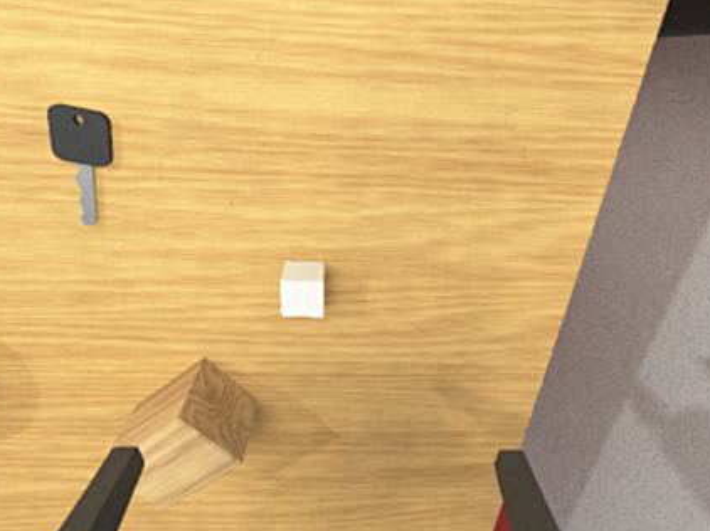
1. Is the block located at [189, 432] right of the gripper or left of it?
The answer is left.
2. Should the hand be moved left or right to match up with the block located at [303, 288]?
Should be left.
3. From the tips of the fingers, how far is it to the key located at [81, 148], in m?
0.16 m.
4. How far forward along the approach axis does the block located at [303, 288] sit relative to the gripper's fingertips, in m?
Close to 0.08 m.
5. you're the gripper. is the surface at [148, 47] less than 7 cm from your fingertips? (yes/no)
no
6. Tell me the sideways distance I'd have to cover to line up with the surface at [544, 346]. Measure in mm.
About 121 mm right.
